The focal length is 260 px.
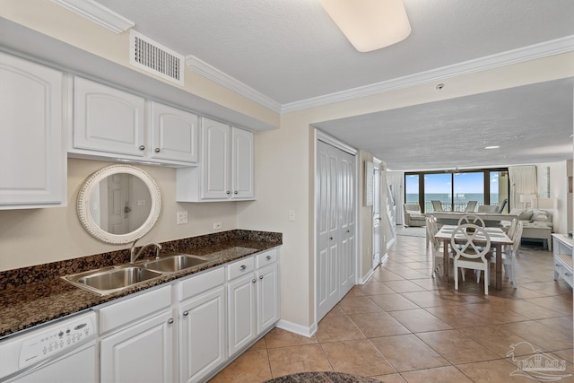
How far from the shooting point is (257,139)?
302cm

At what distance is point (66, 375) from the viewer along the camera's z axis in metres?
1.21

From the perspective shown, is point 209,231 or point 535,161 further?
point 535,161

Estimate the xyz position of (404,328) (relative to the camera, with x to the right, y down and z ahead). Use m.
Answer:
(1.25, 1.47, 2.82)

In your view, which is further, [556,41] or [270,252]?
[270,252]

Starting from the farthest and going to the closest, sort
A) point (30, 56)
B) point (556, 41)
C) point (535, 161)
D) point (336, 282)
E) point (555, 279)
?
point (535, 161) > point (555, 279) > point (336, 282) > point (556, 41) > point (30, 56)

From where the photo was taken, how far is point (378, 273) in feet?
15.5

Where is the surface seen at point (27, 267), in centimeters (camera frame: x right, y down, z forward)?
(-155, 45, 157)

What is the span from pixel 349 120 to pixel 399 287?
2.81 metres

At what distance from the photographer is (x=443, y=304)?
134 inches

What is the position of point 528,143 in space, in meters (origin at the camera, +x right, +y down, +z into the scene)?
(3.71, -0.73, 4.05)

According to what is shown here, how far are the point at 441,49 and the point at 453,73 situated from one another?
12.9 inches

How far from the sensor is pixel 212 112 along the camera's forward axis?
7.59 feet

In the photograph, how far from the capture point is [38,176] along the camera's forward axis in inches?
54.2

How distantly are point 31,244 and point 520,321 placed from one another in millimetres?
4490

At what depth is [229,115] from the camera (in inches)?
94.2

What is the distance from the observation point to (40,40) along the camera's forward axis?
1248 mm

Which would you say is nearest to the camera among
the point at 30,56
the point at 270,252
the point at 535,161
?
the point at 30,56

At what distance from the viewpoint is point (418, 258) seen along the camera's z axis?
18.6ft

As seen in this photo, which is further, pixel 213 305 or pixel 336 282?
pixel 336 282

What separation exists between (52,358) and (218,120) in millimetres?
1992

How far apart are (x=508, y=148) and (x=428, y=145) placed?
1674 mm

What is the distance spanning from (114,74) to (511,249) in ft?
17.4
